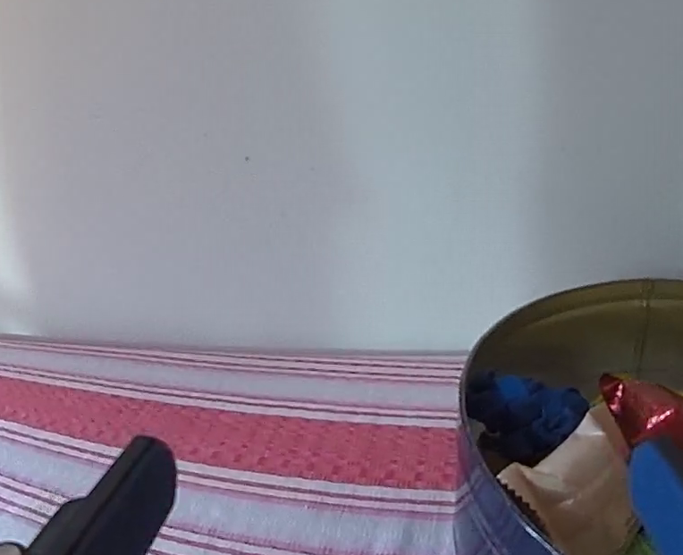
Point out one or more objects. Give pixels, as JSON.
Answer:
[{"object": "red packet", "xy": [670, 420]}, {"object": "blue cloth", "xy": [525, 410]}, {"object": "beige packet", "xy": [583, 492]}]

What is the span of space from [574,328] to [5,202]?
16.67 inches

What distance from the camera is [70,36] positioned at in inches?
12.92

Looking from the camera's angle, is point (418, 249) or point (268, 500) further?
point (418, 249)

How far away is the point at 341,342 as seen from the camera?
1.213ft

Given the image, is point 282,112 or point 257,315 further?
point 257,315

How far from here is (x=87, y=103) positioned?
0.344 m

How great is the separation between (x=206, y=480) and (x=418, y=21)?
0.289 meters

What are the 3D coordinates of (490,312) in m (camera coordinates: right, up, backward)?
(0.095, -0.022, -0.342)

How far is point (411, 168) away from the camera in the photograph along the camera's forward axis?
321 millimetres

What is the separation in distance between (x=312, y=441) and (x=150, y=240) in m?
0.177

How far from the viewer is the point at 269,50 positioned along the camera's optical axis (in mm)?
311

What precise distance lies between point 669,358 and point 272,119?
273 millimetres

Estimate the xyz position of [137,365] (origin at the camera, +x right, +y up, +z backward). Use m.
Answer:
(-0.163, -0.069, -0.410)

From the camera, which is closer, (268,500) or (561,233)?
(268,500)

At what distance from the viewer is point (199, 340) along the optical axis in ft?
1.280

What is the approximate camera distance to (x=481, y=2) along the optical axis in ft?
0.913

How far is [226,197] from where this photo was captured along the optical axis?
0.348 meters
